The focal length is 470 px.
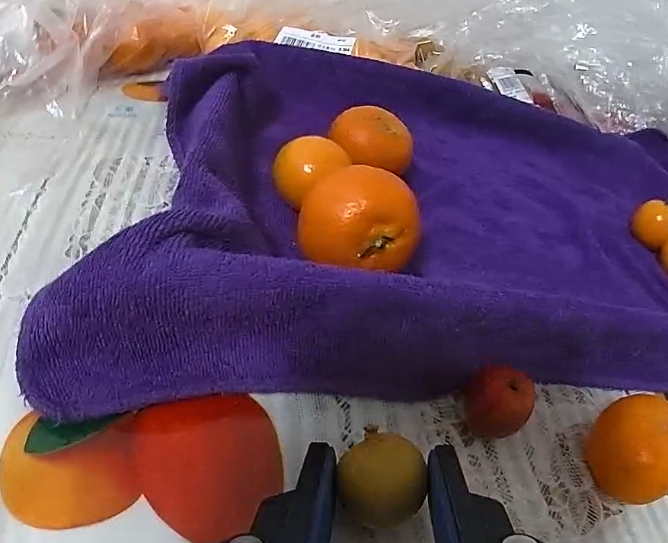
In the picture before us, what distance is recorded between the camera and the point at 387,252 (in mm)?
153

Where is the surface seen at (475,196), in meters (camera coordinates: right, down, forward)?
(0.075, -0.042, 0.244)

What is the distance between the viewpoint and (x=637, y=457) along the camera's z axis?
0.115 meters

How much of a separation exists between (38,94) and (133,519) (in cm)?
24.1

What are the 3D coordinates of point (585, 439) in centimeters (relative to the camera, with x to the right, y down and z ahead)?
(9.2, 6.0, 14.6)

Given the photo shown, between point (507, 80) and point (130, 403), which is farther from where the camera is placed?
point (507, 80)

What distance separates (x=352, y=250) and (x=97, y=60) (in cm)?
21.9

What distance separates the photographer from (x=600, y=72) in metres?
0.353

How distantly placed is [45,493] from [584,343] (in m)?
0.177

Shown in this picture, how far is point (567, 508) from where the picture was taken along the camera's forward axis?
0.124 metres

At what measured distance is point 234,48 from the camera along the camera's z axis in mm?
251

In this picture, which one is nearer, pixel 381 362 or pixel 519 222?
pixel 381 362

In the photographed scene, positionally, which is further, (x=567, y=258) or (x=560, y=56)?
(x=560, y=56)

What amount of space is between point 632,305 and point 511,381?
0.126 metres

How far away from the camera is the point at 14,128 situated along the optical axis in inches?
8.51

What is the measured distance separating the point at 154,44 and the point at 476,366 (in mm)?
301

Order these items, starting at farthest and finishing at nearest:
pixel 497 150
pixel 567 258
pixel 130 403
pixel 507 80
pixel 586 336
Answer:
1. pixel 507 80
2. pixel 497 150
3. pixel 567 258
4. pixel 586 336
5. pixel 130 403

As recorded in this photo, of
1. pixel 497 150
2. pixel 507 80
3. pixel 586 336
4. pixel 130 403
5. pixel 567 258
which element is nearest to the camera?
pixel 130 403

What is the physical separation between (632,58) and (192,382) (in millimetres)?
431

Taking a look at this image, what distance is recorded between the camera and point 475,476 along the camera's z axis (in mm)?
129

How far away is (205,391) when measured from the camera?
129 mm

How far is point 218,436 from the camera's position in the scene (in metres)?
0.122

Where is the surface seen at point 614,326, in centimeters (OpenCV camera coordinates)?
(9.9, 1.7, 14.4)
